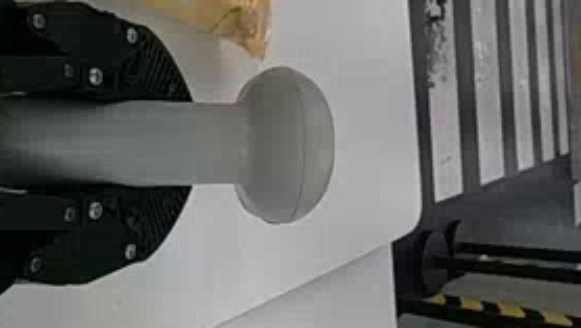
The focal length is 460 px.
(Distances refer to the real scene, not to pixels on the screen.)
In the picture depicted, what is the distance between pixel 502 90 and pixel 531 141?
3.190 feet

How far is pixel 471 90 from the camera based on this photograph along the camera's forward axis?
9.325 ft

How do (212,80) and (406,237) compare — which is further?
(406,237)

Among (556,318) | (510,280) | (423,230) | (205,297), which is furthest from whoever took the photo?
(510,280)

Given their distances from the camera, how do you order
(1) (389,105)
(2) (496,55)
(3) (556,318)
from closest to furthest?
1. (1) (389,105)
2. (3) (556,318)
3. (2) (496,55)

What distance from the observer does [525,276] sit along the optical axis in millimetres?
1968

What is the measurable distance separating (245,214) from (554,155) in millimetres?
5292

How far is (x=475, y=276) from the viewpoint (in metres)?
2.698

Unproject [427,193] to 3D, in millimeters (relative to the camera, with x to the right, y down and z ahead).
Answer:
(712, 152, 2316)

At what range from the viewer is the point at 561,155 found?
16.505 ft

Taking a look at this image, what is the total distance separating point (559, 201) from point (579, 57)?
2.243 metres

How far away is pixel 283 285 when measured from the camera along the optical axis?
395 millimetres

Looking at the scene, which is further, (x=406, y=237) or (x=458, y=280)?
(x=458, y=280)

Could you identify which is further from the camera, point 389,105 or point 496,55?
point 496,55

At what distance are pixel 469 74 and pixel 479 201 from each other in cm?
84.0

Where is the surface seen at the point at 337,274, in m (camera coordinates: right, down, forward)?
(0.053, 0.124, 0.512)

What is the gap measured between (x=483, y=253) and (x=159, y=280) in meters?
2.518

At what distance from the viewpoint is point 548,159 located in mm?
4510

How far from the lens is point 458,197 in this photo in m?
2.644

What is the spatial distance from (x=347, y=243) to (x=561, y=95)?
18.752 ft

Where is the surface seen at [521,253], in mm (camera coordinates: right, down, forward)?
(1242, 486, 2365)

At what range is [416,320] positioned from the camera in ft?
7.210

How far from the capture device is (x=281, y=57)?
0.394m
